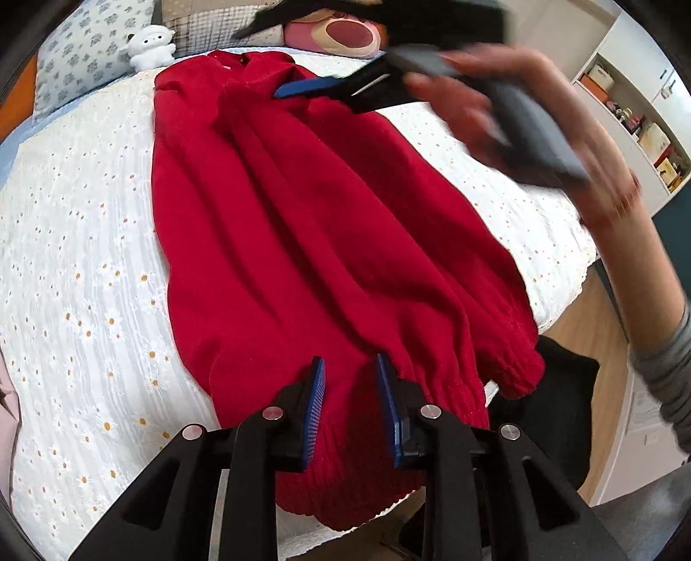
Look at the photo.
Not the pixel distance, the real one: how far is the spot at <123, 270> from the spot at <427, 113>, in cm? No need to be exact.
58
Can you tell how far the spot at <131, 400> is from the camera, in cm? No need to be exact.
15
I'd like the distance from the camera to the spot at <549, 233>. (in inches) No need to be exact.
17
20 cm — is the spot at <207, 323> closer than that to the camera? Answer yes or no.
Yes
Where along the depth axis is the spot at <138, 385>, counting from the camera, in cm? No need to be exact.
16
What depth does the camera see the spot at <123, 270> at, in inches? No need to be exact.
7
